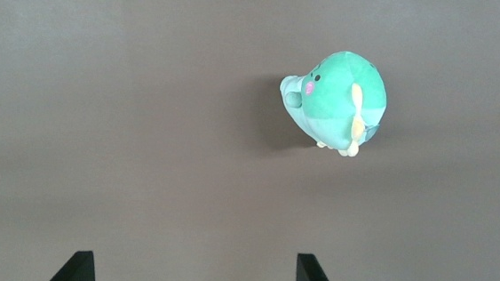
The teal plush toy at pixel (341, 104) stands 0.18 meters high.
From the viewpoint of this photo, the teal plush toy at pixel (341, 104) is 0.41 meters away.
